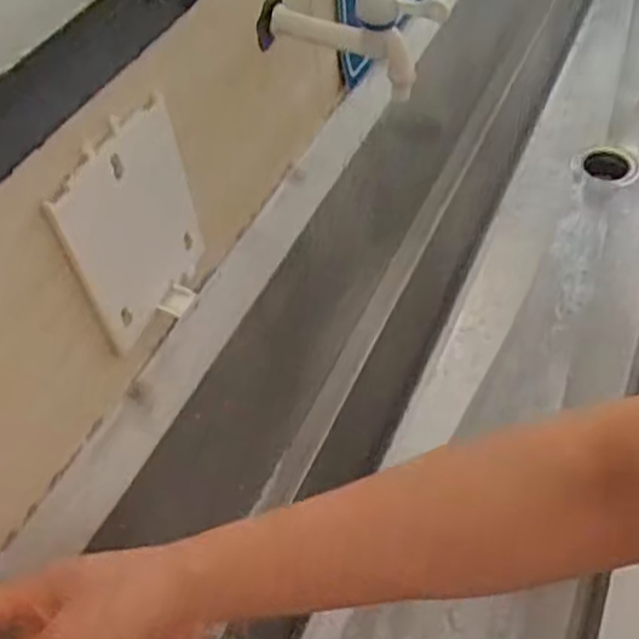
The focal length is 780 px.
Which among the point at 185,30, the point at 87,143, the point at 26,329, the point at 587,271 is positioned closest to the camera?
the point at 87,143

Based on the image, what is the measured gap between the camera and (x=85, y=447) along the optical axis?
0.559 meters

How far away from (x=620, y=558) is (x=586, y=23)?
1.474 m

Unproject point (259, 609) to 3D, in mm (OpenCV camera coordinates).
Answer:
(-30, 146, 404)

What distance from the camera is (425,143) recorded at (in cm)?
134.9

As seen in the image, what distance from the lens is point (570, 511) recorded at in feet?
1.255

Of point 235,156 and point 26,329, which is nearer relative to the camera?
point 26,329

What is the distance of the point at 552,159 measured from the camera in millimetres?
1404

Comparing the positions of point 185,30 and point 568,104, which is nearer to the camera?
point 185,30

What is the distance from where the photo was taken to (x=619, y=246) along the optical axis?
1.236 m

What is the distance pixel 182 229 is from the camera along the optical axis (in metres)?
0.581

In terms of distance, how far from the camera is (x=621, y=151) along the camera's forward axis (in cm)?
142.4

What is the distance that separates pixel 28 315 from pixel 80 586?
214mm

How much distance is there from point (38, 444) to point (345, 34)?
381 mm

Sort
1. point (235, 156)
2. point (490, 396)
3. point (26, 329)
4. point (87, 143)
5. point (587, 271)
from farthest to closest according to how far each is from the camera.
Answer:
point (587, 271), point (490, 396), point (235, 156), point (26, 329), point (87, 143)

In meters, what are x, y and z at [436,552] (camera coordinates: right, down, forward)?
(0.060, 0.118, 0.398)

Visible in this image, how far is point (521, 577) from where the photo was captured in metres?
0.394

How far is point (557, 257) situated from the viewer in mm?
1222

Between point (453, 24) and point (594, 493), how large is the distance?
0.970m

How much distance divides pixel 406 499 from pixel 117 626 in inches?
5.96

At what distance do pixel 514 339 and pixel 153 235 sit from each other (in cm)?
68.0

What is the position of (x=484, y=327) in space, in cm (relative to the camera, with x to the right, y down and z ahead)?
(25.7, 1.2, 119.3)

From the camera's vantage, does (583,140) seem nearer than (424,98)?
No
